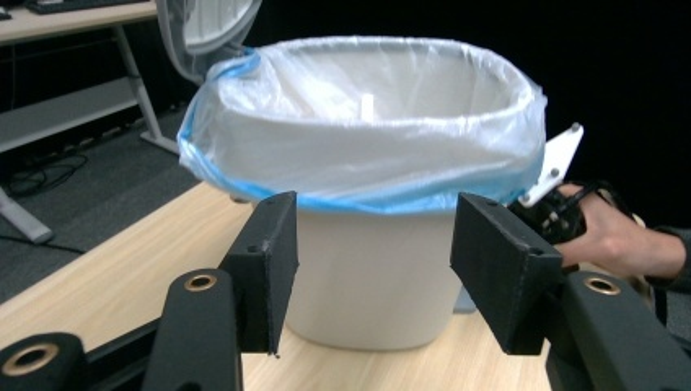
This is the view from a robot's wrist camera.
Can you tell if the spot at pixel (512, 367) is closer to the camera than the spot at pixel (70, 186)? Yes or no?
yes
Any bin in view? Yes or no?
yes
